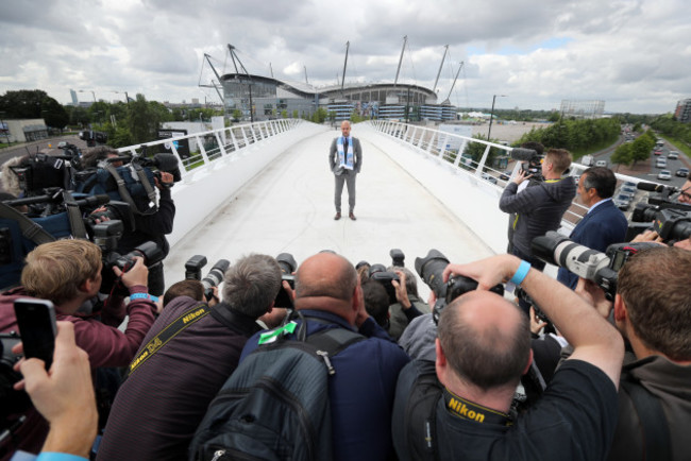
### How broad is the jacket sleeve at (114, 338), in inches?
8.2 inches

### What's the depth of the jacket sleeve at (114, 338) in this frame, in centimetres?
149.9 centimetres

